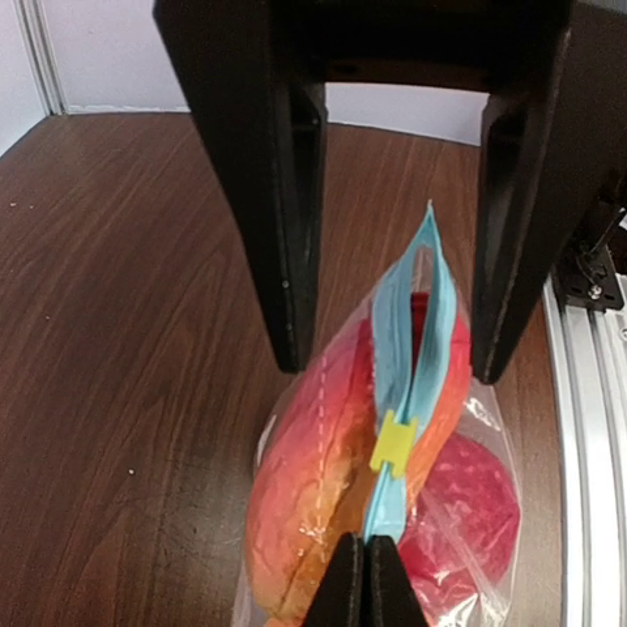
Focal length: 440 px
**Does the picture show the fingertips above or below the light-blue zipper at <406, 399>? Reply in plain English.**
The fingertips appear below the light-blue zipper at <406, 399> in the picture.

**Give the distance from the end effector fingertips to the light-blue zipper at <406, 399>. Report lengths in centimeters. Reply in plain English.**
The light-blue zipper at <406, 399> sits 4 centimeters from the gripper's fingertips.

